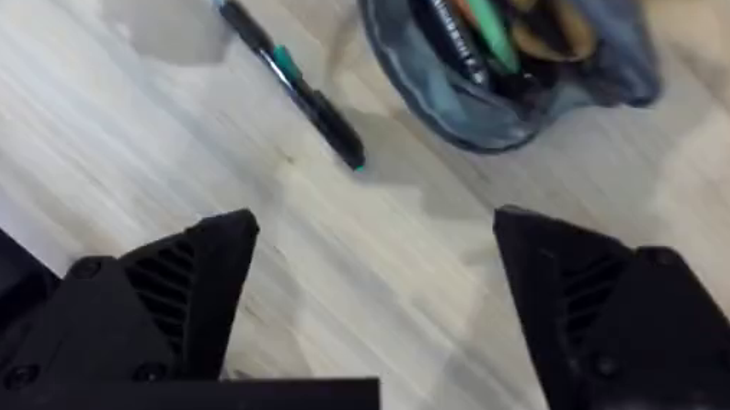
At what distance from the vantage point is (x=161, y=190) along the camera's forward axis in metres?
0.39

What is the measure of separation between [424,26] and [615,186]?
15.0 centimetres

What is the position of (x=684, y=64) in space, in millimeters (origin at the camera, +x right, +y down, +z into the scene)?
(171, -75, 276)

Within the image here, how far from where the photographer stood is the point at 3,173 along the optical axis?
415 millimetres

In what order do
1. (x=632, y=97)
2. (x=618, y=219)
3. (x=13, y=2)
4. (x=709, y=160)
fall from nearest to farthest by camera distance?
1. (x=632, y=97)
2. (x=709, y=160)
3. (x=618, y=219)
4. (x=13, y=2)

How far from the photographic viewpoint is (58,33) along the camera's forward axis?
0.35 meters

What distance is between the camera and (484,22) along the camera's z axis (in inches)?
10.29

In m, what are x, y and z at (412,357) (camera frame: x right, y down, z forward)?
(0.036, 0.116, 0.406)

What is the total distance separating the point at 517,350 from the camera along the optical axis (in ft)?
1.25

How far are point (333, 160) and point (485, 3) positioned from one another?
0.14m

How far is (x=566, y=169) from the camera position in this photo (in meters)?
0.32

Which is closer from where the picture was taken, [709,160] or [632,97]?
[632,97]

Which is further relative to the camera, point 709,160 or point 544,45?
point 709,160

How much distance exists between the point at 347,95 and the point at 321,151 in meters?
0.04

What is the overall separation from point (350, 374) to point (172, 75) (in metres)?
0.26

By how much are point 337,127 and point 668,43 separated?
7.49 inches

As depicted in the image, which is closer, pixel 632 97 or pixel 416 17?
pixel 632 97

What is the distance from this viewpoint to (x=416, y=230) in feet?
1.17

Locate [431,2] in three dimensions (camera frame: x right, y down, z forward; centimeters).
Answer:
(3.4, -10.4, 26.5)

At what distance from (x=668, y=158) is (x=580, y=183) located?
49mm

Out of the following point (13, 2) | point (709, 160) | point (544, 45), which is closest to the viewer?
point (544, 45)

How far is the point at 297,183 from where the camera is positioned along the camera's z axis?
0.36 metres

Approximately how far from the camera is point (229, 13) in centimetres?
31.2
